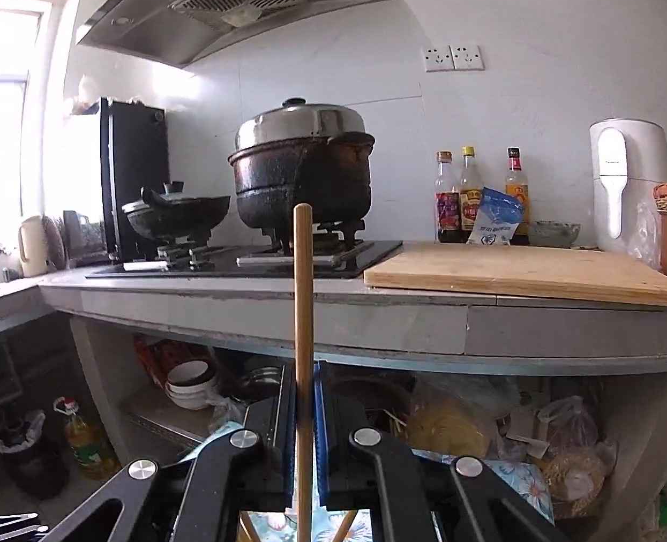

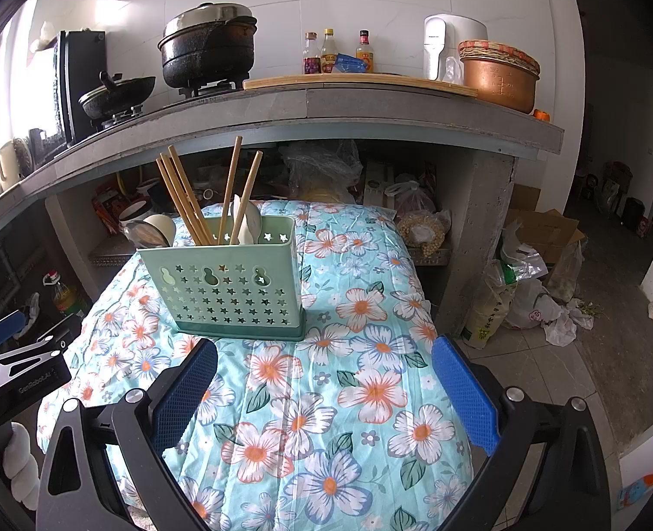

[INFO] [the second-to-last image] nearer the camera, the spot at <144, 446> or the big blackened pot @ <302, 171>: the big blackened pot @ <302, 171>
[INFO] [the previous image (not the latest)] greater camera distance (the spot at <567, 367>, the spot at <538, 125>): the spot at <538, 125>
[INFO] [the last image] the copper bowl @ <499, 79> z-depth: 37.3 cm
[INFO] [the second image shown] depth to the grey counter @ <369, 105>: 41.6 cm
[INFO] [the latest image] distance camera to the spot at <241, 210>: 21.6 cm
